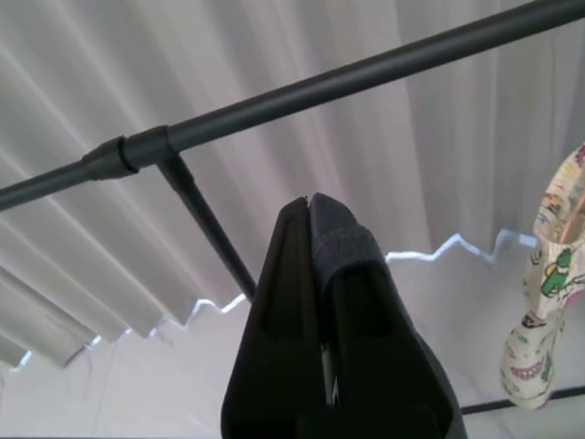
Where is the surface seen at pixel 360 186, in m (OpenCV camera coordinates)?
(0.206, -0.100, 1.247)

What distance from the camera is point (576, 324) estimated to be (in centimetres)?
120.1

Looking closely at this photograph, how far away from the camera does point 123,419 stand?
141.6 cm

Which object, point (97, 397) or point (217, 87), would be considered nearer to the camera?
point (217, 87)

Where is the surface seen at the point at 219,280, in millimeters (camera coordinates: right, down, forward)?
(-277, 235, 1521)

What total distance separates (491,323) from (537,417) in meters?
0.28

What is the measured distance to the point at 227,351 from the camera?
1471mm

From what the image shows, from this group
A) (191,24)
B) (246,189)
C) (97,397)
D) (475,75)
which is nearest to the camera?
(191,24)

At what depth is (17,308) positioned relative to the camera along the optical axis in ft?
4.79

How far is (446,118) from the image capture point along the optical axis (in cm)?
110.0

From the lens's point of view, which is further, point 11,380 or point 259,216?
point 11,380

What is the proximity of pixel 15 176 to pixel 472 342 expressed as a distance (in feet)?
4.61

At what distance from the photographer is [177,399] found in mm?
1405

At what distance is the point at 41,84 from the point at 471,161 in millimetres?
1159

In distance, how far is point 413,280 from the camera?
144.2 centimetres

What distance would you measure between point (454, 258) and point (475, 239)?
0.313ft

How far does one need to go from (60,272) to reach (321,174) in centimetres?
93.8

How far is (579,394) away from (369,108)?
0.94 meters

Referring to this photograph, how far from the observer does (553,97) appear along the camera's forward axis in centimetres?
107.4

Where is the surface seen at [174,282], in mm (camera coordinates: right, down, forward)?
(-450, 239, 1507)

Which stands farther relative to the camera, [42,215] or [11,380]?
[11,380]

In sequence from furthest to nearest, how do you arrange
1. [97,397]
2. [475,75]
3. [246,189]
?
[97,397] > [246,189] > [475,75]

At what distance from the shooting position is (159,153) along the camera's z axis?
352 millimetres
